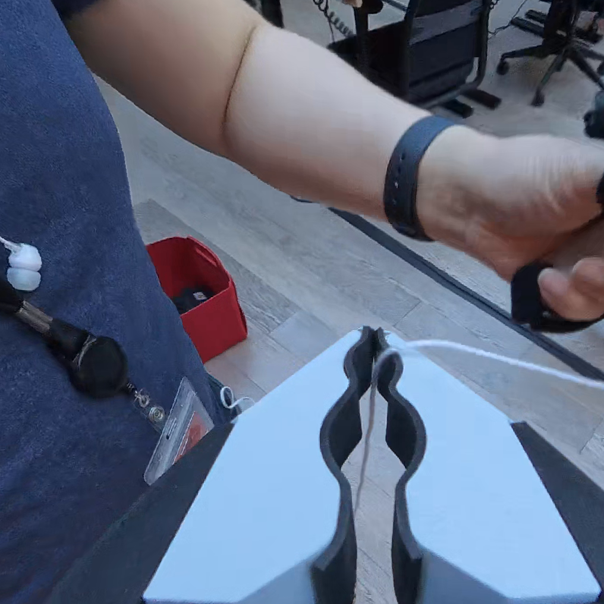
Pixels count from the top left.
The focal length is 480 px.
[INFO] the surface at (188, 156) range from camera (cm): 246.5
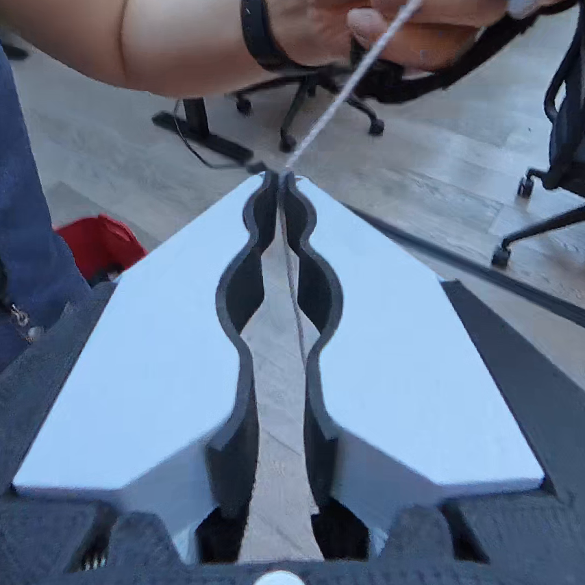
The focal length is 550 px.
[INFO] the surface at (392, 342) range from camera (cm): 8.5
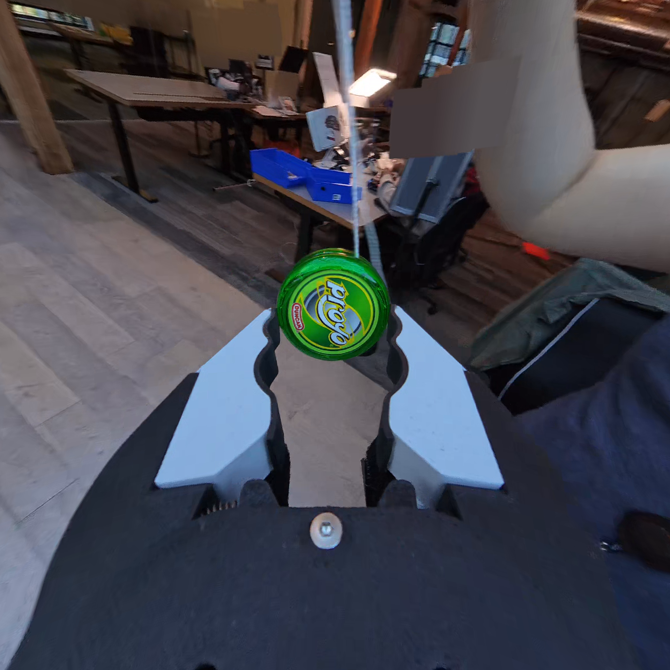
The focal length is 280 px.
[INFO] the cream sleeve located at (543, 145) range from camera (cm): 25.0
